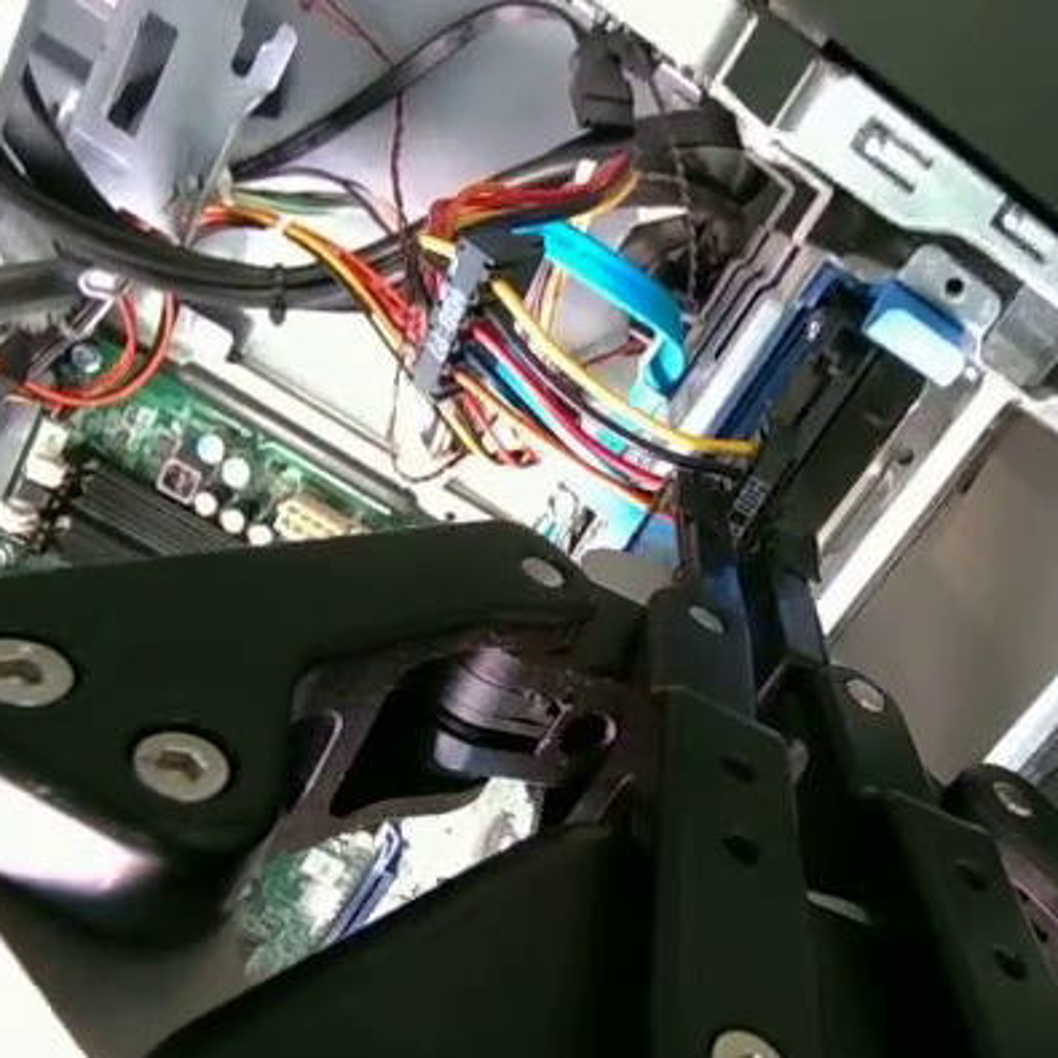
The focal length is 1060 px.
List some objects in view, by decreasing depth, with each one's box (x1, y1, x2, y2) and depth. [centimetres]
black heat sink: [54, 458, 244, 562], 33.1 cm
black cable: [233, 0, 584, 182], 29.3 cm

